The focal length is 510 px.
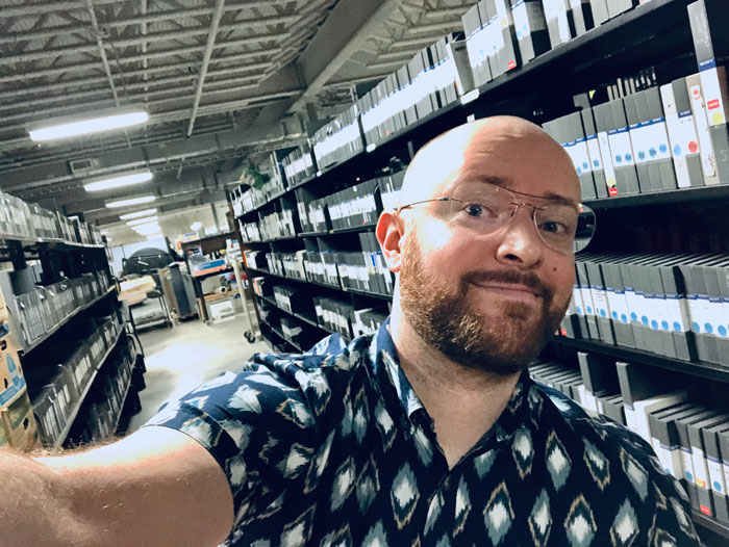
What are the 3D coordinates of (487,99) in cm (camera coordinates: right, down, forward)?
(52, -74, 215)

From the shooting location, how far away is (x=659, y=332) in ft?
5.43

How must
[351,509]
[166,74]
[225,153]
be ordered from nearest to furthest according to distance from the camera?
[351,509] < [166,74] < [225,153]

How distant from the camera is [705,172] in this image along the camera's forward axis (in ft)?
4.63

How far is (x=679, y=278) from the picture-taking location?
5.17ft

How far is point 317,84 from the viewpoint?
679 centimetres

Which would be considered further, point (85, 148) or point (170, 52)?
point (85, 148)

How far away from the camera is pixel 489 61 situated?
198 centimetres

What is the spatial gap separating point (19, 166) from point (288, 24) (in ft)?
21.0

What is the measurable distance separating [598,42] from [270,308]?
6.65 m

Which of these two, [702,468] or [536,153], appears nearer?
[536,153]

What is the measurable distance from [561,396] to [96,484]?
90cm

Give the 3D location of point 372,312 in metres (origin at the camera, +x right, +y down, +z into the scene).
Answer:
(0.06, 0.29, 3.77)

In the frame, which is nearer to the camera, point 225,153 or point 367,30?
point 367,30

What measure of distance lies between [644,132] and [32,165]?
1013cm

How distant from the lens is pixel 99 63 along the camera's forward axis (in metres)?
5.43

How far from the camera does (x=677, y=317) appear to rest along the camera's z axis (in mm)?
1585

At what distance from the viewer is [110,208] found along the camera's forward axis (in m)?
15.9

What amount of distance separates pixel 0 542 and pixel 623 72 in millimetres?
2315

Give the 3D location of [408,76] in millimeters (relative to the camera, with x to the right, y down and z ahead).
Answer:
(232, -1033, 2670)

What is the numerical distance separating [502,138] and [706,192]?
786 mm

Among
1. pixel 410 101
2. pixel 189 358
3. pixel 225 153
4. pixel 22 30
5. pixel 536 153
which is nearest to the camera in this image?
pixel 536 153

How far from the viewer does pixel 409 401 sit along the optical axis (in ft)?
2.93
